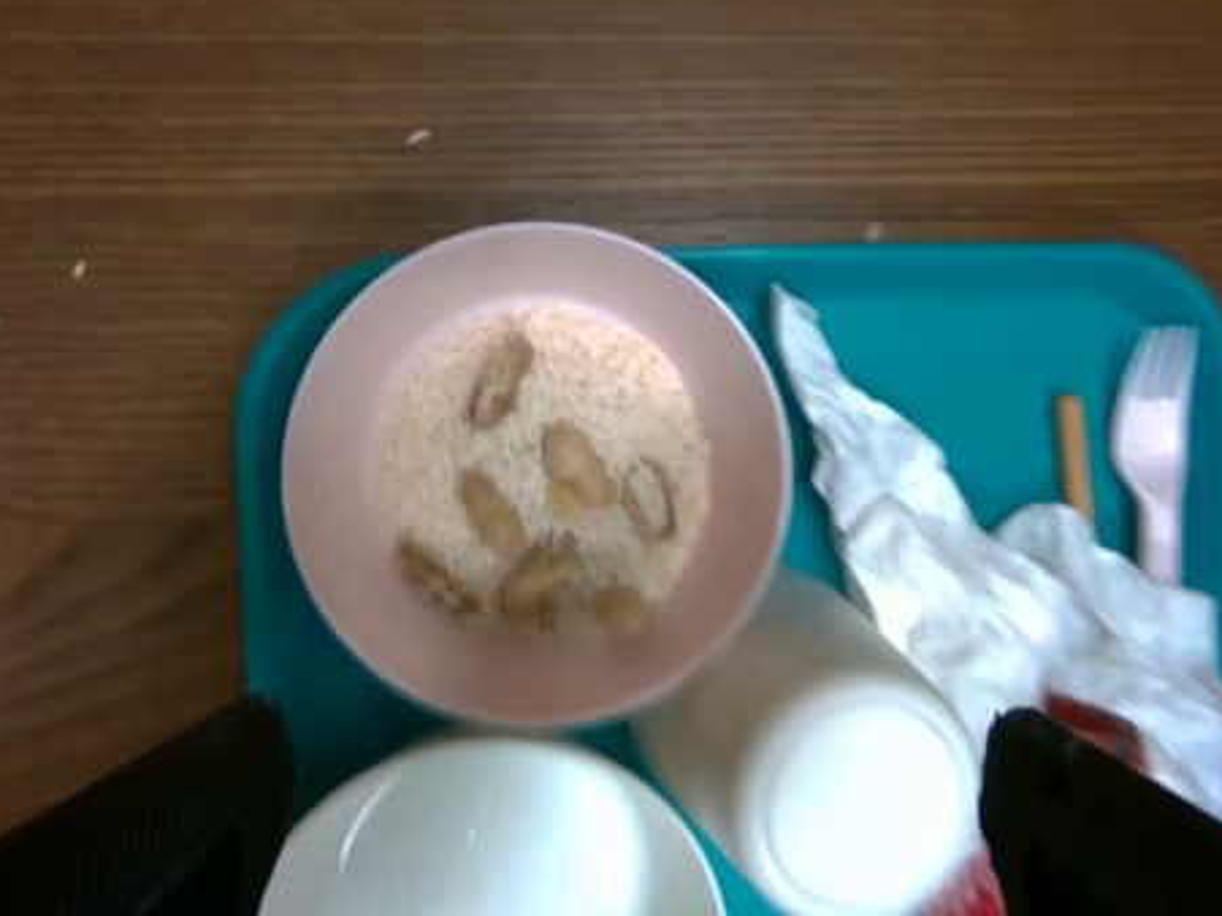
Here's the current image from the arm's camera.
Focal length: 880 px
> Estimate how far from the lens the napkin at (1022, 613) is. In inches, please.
10.0 inches
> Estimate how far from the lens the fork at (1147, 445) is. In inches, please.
11.1 inches
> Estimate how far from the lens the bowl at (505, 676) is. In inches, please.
8.8 inches
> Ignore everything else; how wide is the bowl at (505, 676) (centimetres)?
12.1 centimetres
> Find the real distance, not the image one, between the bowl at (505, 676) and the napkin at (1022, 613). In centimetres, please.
14.8 centimetres
